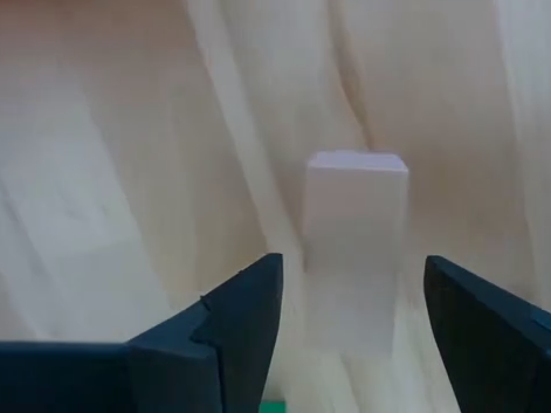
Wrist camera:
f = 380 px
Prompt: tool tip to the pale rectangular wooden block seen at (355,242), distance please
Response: The fingertips are 0.014m from the pale rectangular wooden block seen at (355,242).

